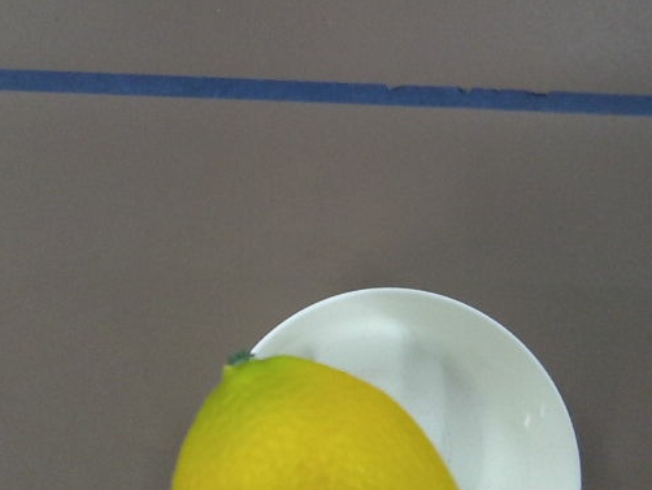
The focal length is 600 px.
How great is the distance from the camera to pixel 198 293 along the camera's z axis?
0.246 metres

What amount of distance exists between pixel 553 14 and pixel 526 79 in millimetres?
33

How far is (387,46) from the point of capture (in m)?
0.266

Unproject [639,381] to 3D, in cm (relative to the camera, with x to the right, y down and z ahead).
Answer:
(12.7, 5.6, 25.1)

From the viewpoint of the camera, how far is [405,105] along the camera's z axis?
10.34 inches

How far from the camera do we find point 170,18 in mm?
262

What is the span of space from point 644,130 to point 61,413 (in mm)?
271

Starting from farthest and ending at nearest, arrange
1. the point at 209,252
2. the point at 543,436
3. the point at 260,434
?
the point at 209,252 > the point at 543,436 > the point at 260,434

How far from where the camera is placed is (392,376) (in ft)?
0.778

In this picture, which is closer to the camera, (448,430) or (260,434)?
(260,434)

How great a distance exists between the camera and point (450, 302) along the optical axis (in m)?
0.222

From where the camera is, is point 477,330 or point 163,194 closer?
point 477,330

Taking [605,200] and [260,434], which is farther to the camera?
[605,200]

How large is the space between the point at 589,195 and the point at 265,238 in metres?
0.138

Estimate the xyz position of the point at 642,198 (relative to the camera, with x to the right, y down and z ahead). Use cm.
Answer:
(13.4, -2.0, 26.3)

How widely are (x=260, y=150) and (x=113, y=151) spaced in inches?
2.44

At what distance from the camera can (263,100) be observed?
260 millimetres

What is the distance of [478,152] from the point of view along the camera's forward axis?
0.857ft

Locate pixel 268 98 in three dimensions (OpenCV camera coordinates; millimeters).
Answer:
(-25, -63, 260)

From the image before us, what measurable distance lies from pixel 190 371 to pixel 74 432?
0.051 m

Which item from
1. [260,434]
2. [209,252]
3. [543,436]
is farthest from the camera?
[209,252]

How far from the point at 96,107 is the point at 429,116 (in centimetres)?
14.2

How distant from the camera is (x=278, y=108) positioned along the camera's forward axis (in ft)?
0.851
